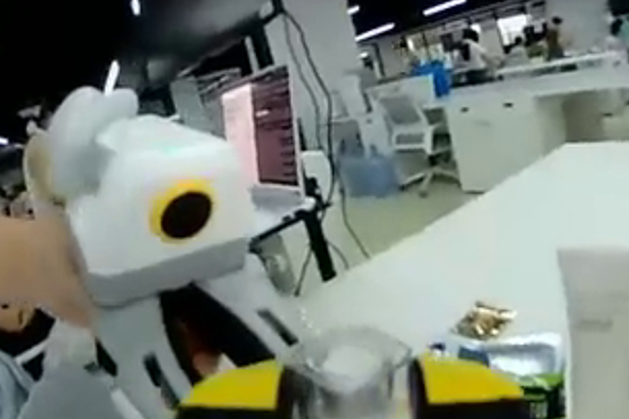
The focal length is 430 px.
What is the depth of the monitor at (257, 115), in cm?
83.6
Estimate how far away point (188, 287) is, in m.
0.174
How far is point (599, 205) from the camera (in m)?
0.693
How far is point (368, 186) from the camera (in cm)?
385.8
